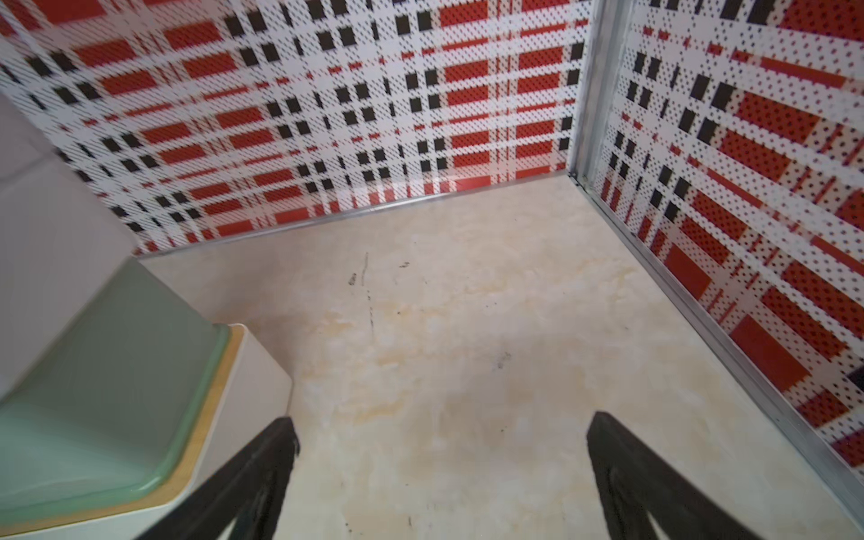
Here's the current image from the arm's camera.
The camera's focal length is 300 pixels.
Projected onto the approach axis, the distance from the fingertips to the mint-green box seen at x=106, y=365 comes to sixty-eight millimetres.
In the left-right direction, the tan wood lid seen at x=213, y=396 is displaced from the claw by one hundred seventy-one millimetres left.
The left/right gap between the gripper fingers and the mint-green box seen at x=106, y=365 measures one hundred ninety millimetres left.
